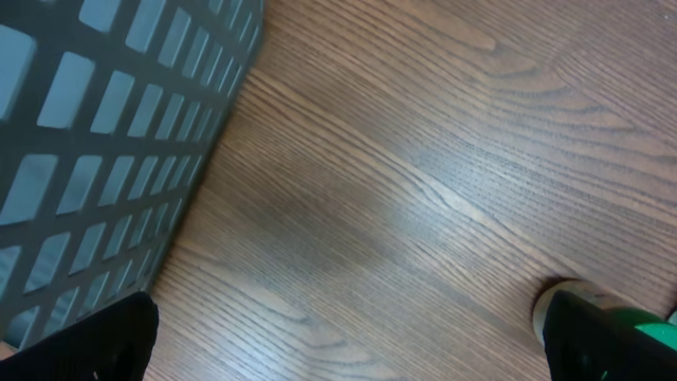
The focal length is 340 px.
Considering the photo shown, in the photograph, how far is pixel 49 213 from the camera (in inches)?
5.02

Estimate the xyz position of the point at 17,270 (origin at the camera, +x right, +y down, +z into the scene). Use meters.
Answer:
(-0.118, 0.029, 0.125)

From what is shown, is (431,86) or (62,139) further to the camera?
(431,86)

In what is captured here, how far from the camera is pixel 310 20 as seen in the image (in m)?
0.291

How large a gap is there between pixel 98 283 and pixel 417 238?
0.228 metres

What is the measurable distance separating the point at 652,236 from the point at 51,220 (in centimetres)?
40.0

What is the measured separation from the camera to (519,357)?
0.970 feet

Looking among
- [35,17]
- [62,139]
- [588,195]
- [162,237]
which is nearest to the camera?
[35,17]

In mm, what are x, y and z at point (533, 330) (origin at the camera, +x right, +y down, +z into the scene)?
(167, 120, 294)

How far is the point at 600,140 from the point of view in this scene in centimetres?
28.0

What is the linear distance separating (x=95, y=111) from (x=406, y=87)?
0.227 m

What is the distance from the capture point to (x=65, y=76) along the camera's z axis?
0.352 ft

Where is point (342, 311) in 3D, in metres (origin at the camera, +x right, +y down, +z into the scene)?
(0.002, 0.106, 0.305)

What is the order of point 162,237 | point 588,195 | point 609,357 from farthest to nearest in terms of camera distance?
point 588,195 → point 162,237 → point 609,357

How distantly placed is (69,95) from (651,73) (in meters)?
0.382

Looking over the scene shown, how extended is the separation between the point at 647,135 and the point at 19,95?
15.24 inches

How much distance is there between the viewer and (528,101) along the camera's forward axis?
0.927 ft

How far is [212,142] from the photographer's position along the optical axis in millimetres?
281

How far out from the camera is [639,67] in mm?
275

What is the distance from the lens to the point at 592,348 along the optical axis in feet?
0.246

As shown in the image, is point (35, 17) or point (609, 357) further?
point (35, 17)

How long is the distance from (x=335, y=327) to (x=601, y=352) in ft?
0.840

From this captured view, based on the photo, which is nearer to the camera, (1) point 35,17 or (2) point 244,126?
(1) point 35,17
